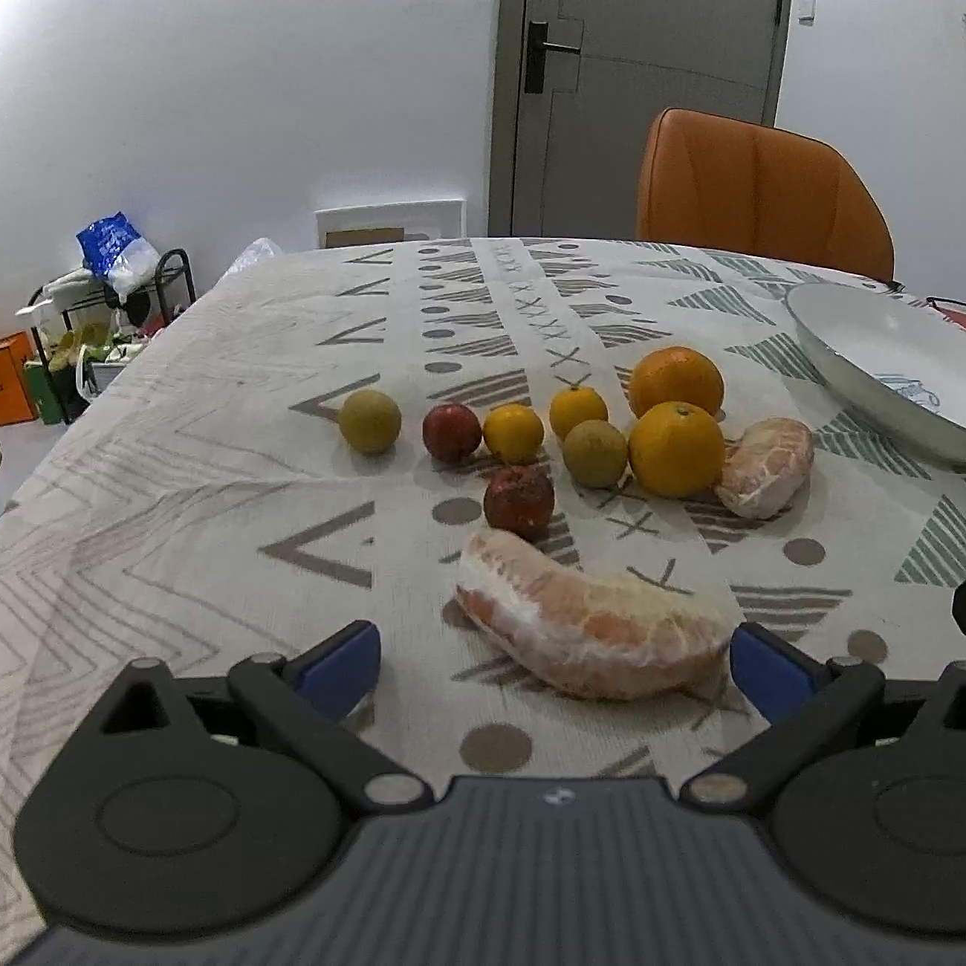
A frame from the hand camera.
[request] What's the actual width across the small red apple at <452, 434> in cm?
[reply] 2.4 centimetres
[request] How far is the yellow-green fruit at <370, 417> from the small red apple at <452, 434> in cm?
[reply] 3.5 centimetres
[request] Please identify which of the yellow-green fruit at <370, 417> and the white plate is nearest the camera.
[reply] The yellow-green fruit
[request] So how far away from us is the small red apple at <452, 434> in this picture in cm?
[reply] 21.1 centimetres
